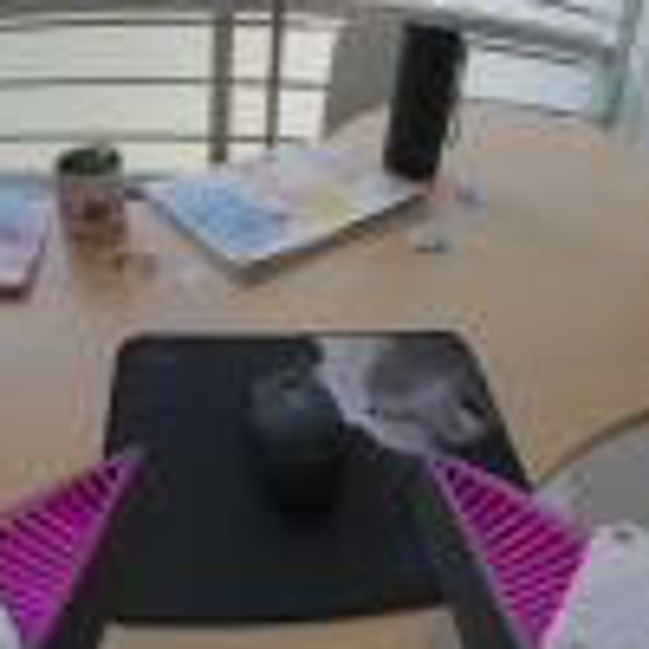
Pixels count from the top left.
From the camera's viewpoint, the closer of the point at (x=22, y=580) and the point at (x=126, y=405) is the point at (x=22, y=580).
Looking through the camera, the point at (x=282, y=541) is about 34 centimeters away.
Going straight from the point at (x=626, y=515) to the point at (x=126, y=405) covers 148 centimeters.
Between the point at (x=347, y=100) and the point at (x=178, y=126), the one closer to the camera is the point at (x=347, y=100).
